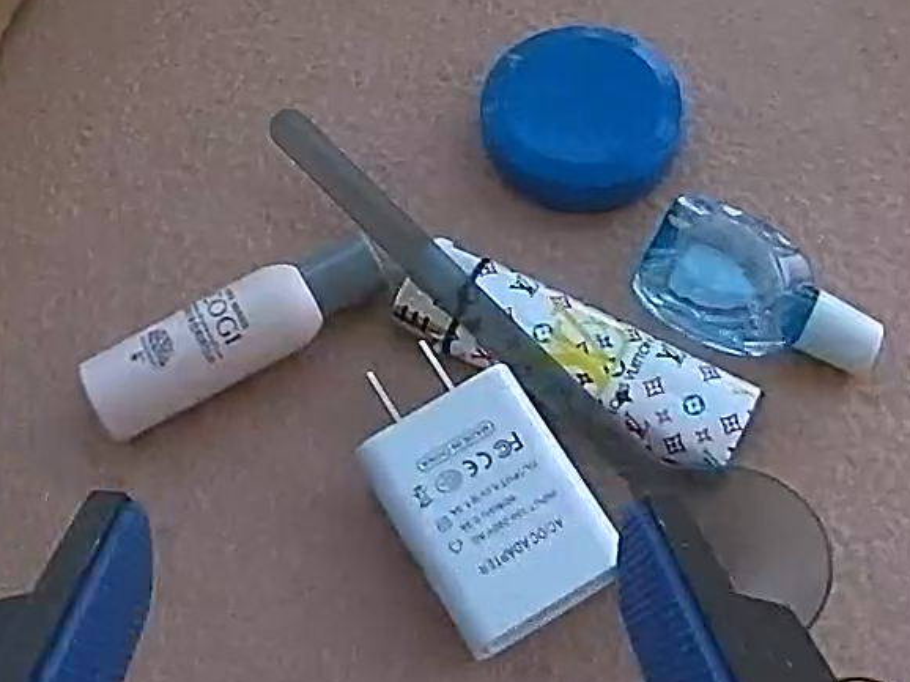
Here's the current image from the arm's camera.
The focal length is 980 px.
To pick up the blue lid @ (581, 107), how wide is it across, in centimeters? 4.9 cm wide.
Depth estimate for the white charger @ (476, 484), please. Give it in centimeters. Approximately 18.0 cm.
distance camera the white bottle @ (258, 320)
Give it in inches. 8.3 in from the camera.
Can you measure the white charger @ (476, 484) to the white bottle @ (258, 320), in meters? Best guess: 0.062 m.
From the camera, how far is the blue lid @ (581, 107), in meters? The depth is 0.230 m.
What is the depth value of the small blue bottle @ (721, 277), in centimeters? That's 20.2 cm.
